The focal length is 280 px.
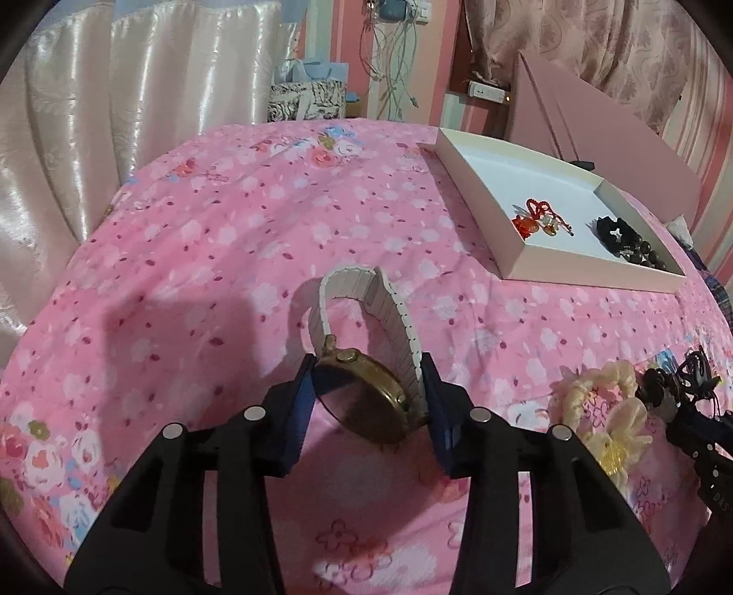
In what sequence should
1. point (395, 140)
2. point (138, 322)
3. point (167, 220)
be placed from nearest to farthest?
point (138, 322) → point (167, 220) → point (395, 140)

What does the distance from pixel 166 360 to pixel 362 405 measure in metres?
0.102

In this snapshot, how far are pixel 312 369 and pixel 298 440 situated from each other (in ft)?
0.105

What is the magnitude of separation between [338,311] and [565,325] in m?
0.152

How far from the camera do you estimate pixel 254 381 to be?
116 mm

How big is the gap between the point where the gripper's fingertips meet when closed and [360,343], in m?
0.013

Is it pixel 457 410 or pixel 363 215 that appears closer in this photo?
pixel 457 410

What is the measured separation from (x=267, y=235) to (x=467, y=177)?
18.3 cm

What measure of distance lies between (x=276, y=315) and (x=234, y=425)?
0.253 ft

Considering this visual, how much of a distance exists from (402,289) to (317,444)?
98 mm

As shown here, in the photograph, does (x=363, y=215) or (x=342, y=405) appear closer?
(x=342, y=405)

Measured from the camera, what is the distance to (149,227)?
17.4cm

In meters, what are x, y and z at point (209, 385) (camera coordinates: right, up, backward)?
(-0.072, -0.043, -0.111)

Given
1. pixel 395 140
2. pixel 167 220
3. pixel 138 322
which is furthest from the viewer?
pixel 395 140

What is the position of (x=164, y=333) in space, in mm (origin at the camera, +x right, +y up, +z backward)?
(-109, -22, -124)

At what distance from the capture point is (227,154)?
268 millimetres

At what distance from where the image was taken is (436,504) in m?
0.089

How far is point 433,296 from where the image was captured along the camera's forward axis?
165 mm

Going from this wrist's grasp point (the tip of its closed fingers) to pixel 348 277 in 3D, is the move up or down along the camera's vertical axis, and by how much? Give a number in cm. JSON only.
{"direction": "up", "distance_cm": 4.2}

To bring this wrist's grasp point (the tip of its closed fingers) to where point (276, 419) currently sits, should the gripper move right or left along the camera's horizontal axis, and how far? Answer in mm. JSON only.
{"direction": "left", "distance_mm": 26}

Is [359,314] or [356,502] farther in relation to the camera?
[359,314]

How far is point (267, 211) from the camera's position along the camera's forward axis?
195 mm

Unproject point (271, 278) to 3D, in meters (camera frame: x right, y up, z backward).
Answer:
(-0.053, 0.007, -0.153)

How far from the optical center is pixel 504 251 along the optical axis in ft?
0.596

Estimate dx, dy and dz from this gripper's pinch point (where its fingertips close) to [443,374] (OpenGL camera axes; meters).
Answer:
(0.038, -0.006, -0.001)

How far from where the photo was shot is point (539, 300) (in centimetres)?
17.2

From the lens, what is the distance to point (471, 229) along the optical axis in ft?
0.717
